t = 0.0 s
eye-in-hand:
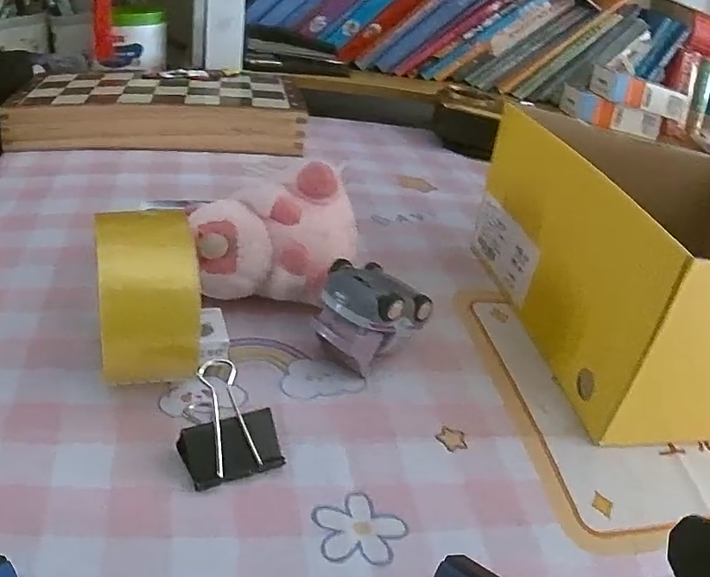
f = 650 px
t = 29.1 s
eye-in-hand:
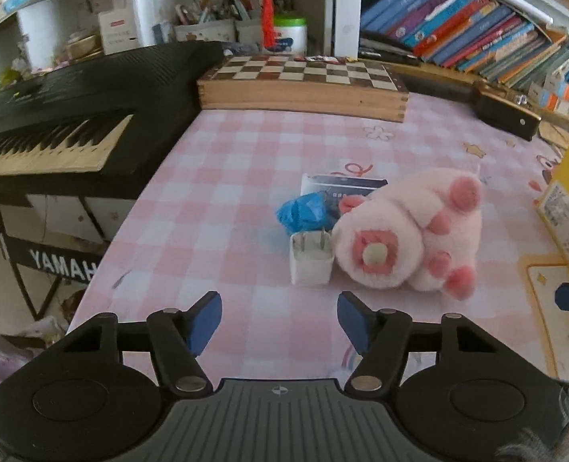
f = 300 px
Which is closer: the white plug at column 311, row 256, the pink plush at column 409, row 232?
The pink plush is nearer.
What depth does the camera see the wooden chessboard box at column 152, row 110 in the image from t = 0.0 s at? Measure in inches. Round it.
About 22 inches from the camera.
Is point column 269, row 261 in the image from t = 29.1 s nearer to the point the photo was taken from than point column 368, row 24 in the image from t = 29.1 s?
yes
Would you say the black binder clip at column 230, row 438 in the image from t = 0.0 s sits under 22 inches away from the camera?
yes
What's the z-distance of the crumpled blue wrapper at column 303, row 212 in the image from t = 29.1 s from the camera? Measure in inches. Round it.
The camera is 8 inches from the crumpled blue wrapper at column 303, row 212 in the image from t = 29.1 s.
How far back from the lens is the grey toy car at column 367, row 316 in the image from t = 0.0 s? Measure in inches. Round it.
About 12 inches from the camera.
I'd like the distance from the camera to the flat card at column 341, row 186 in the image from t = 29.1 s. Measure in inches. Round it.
9 inches.
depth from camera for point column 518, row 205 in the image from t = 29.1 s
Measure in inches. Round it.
10 inches, roughly.
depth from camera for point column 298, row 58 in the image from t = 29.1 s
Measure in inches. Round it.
Somewhere near 17 inches.
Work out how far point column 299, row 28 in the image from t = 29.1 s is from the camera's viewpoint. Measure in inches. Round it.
19 inches.
